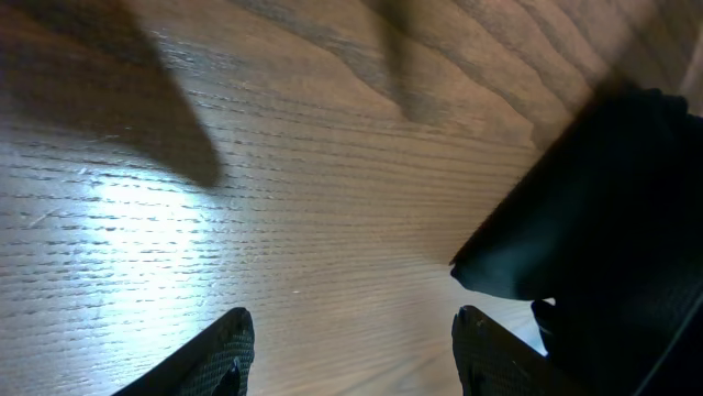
From the lens, the surface at (416, 351) is about 272 millimeters away.
In this photo, of the surface at (516, 308) and the surface at (4, 356), the one closer to the camera is the surface at (4, 356).
In this image, the depth of the surface at (103, 309) is roughly 111 millimeters.
The depth gap between the surface at (526, 30) and the farther surface at (519, 186) is 67 millimeters.
Along the camera's viewing axis, the surface at (458, 143) is 146 millimeters out.
The actual distance between the surface at (519, 186) and the surface at (416, 351) is close to 152 millimeters.
